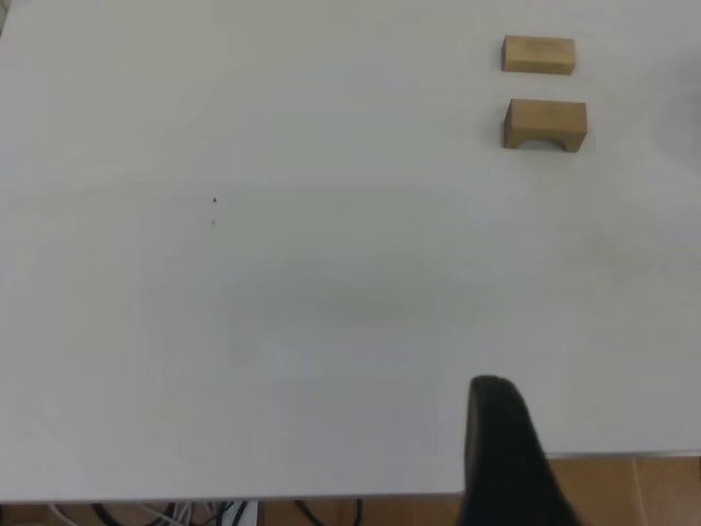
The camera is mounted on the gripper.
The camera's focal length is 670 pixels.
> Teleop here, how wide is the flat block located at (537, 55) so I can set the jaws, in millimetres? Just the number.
29
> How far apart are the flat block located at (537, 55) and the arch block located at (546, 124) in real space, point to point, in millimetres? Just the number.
82
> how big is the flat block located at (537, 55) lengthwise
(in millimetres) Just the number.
61
